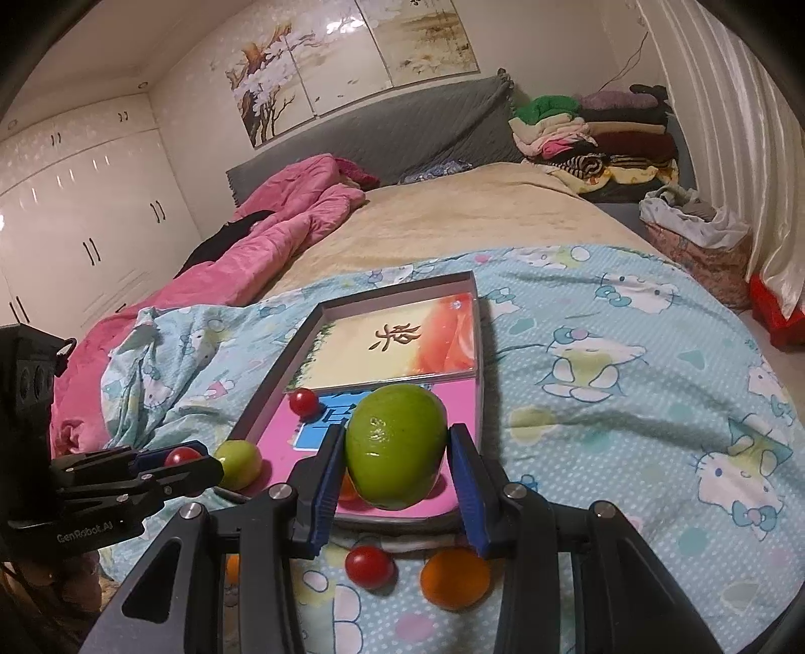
How much is the width of the green lime-like fruit, in mm? Number only.

37

